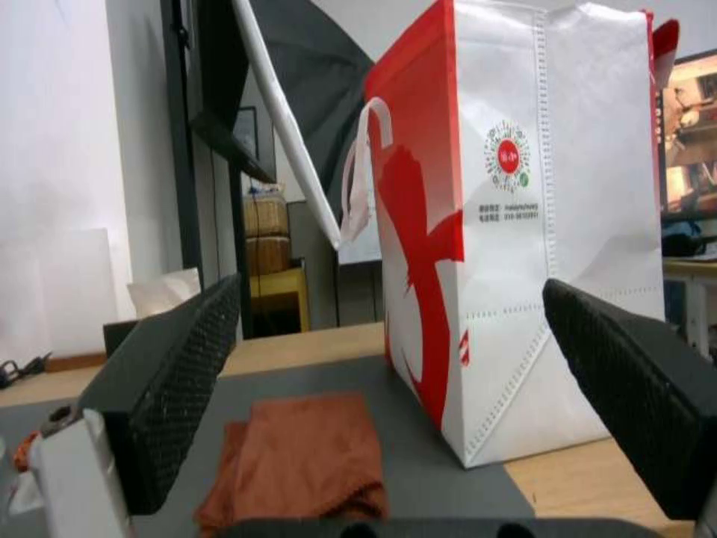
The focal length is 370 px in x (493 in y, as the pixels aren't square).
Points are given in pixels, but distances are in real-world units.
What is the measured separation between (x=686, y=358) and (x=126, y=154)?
1039 millimetres

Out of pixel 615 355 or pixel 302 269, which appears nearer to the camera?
pixel 615 355

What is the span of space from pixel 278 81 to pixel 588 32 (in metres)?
0.847

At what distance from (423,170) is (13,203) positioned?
994mm

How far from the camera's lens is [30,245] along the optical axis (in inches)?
33.06

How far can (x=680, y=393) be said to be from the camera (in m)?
0.073

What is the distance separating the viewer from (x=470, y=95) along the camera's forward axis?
290mm

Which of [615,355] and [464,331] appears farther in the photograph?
[464,331]

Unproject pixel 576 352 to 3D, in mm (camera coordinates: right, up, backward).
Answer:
(64, -18, -107)

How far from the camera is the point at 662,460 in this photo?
0.078 metres

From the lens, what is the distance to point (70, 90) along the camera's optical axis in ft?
2.738

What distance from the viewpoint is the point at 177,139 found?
0.980 m

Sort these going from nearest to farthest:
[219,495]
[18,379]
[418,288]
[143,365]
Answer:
1. [143,365]
2. [219,495]
3. [418,288]
4. [18,379]

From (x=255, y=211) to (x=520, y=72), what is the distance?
218.0 cm

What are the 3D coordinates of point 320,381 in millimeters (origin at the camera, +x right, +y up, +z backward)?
(-57, -123, -541)

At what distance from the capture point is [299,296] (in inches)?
98.64

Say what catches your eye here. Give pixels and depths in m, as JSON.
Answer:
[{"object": "folded rust-brown towel", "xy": [299, 455], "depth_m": 0.303}]

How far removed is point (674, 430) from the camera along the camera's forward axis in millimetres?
74
